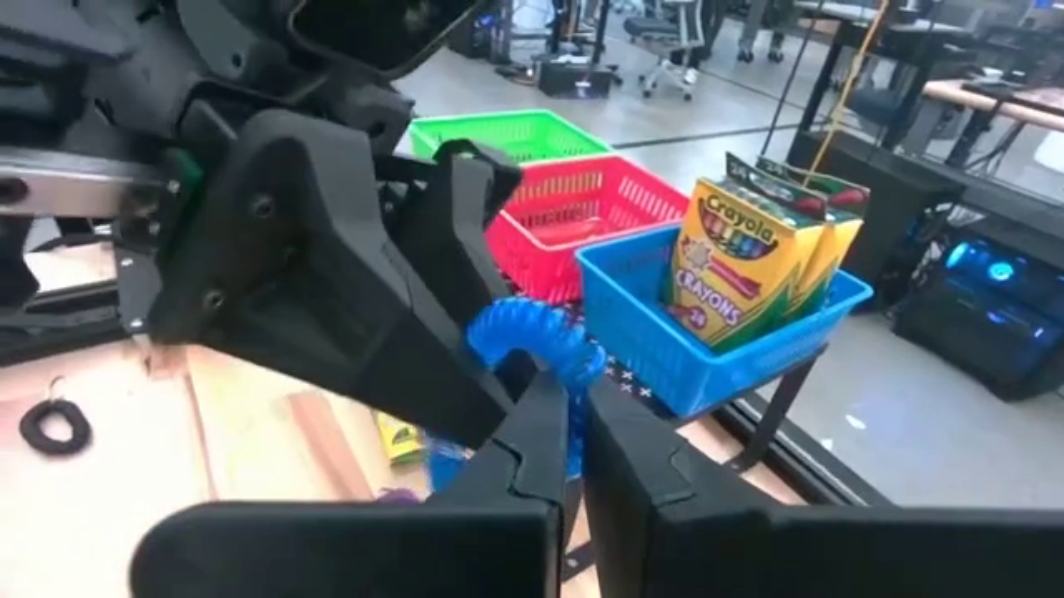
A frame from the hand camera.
Counting pixel columns from the left edge, does the yellow crayon box located at x=748, y=240 come before the middle column?
a. no b. yes
Answer: a. no
Scanning the photo from its right edge to its left, does the centre come before or after the yellow crayon box located at x=748, y=240?
a. after b. before
Answer: a. after
